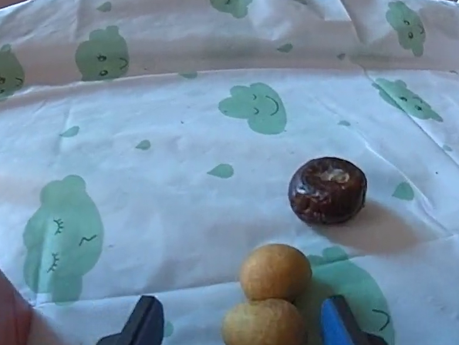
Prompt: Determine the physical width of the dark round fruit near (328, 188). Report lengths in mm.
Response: Approximately 36 millimetres.

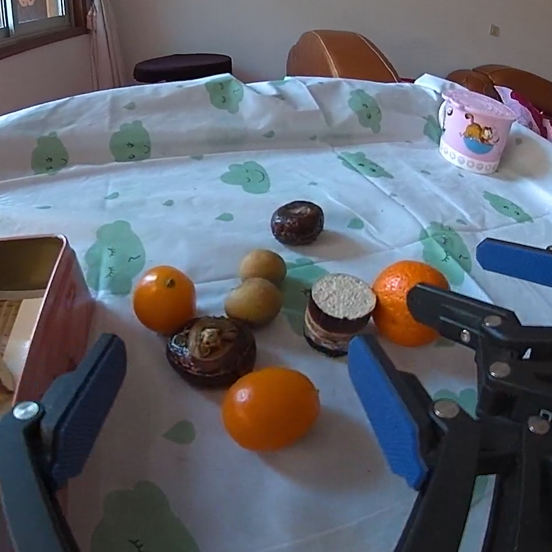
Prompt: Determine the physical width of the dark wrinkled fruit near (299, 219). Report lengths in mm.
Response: Approximately 36 millimetres.

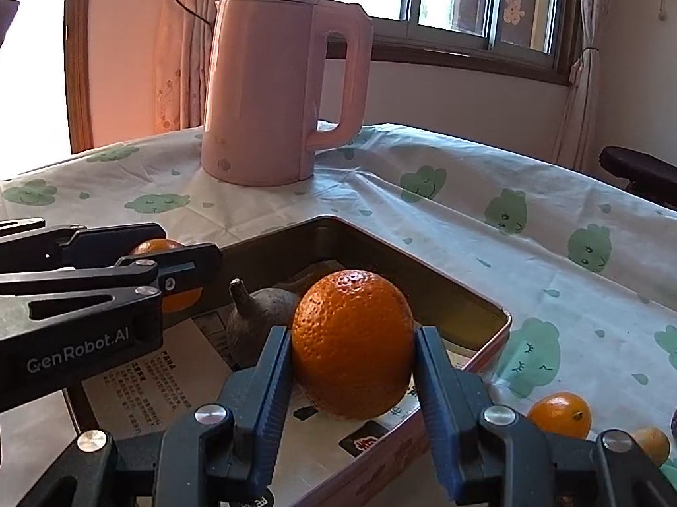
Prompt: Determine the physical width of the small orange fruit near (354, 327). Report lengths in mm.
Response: Approximately 34 millimetres.

